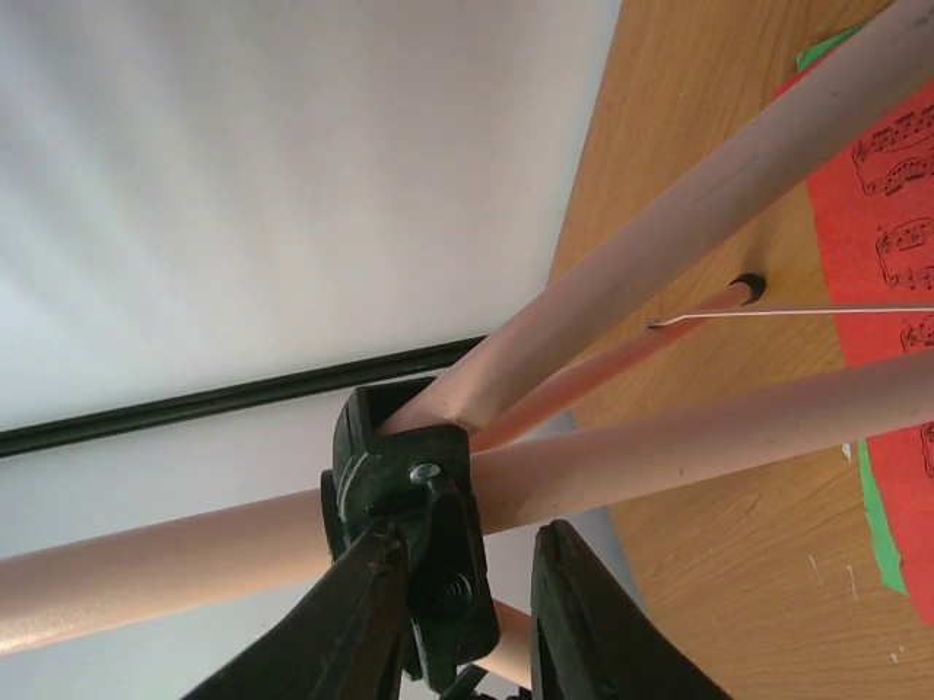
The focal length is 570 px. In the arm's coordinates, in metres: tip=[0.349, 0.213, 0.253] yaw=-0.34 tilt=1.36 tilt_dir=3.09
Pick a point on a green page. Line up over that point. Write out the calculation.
Green page: pixel (883, 546)
Where the gripper would land: (475, 541)
Gap right in the image ~ -0.053 m (as if seen from straight overhead; perspective puts the point's pixel right of the landing spot)
Gap up in the image ~ -0.209 m
Image right, in the arm's axes = (cos(yaw), sin(yaw)) = (cos(-0.34), sin(-0.34)) = (0.943, -0.333)
Image up, in the arm's axes = (-sin(yaw), cos(yaw)) = (0.333, 0.943)
Move = gap right * image right + gap up * image up = -0.053 * (0.943, -0.333) + (-0.209) * (0.333, 0.943) = (-0.120, -0.179) m
New position = tip + move = (0.349, 0.213) + (-0.120, -0.179) = (0.229, 0.034) m
Distance to move = sqrt((-0.120)**2 + (-0.179)**2) = 0.216 m
Lined up before the move (within 0.02 m)? 0.216 >= 0.02, so no
